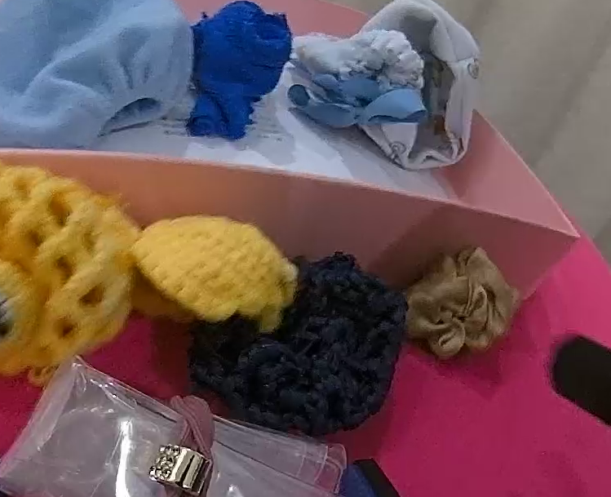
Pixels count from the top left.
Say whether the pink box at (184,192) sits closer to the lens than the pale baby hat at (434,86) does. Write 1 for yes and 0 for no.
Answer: 1
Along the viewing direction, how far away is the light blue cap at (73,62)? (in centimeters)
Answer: 19.5
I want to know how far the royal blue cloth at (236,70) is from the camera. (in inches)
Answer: 9.9
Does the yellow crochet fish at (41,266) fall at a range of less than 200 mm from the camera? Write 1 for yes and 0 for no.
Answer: 1
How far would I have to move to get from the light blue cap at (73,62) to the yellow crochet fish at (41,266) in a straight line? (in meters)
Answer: 0.125
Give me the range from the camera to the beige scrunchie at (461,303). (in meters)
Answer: 0.203
